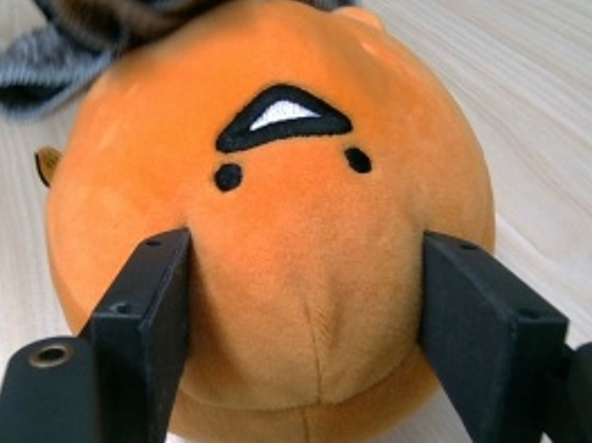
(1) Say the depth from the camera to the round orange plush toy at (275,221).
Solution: 3.4 in.
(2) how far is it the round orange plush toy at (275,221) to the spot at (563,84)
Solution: 8.9 in.
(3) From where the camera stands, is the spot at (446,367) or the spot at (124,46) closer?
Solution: The spot at (446,367).
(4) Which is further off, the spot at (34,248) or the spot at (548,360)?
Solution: The spot at (34,248).
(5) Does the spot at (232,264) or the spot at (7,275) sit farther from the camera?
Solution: The spot at (7,275).
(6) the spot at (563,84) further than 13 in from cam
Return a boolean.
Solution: False
